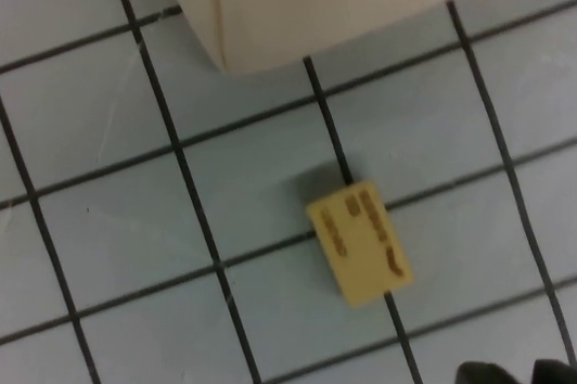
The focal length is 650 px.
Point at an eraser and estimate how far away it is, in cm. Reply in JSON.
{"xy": [360, 246], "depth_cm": 20.5}
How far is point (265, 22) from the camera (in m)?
0.200
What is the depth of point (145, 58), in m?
0.213
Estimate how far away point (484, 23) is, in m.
0.211
